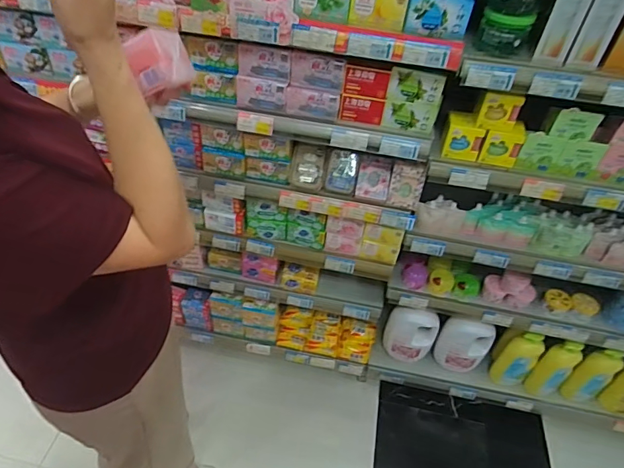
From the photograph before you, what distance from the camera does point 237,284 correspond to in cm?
133.8

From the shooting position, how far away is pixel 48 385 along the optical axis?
618 millimetres

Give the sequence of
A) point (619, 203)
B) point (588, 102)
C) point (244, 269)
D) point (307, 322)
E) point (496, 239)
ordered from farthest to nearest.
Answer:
point (307, 322)
point (244, 269)
point (496, 239)
point (619, 203)
point (588, 102)

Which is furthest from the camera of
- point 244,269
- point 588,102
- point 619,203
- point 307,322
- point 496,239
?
point 307,322

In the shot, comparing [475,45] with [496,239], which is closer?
[475,45]

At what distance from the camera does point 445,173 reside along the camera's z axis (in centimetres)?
92.8

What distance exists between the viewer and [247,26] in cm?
77.4

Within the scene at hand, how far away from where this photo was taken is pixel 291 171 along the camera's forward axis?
1.03 meters

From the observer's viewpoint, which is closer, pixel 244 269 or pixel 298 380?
pixel 244 269

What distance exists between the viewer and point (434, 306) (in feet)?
4.05

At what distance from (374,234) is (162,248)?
2.315ft

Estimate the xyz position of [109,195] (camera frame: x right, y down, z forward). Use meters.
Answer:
(-0.200, -0.038, 0.423)

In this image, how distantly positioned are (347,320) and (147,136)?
3.747ft

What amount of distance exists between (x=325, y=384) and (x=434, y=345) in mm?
400

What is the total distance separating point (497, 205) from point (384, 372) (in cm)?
67.2

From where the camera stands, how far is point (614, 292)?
111.4 centimetres

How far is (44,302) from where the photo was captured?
0.46m

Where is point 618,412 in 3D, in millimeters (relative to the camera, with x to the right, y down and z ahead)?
(925, 538, 1352)

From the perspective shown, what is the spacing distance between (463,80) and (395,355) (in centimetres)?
90.0

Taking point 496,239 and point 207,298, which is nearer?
point 496,239

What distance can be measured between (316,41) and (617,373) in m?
1.24

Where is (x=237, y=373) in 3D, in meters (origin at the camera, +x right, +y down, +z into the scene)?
(-0.256, 0.474, 1.488)

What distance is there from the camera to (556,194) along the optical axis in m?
0.89
